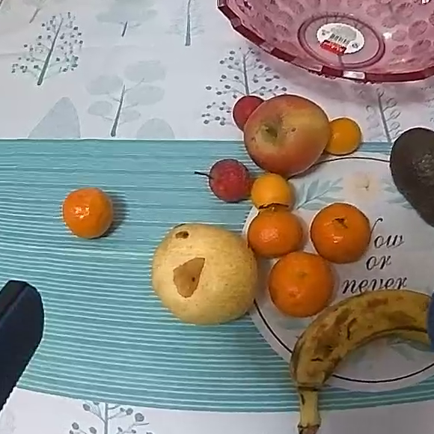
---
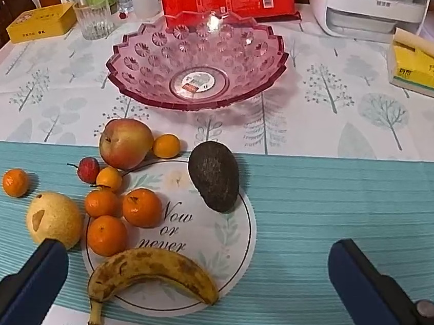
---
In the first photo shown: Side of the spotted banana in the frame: right.
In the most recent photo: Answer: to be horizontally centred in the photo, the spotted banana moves right.
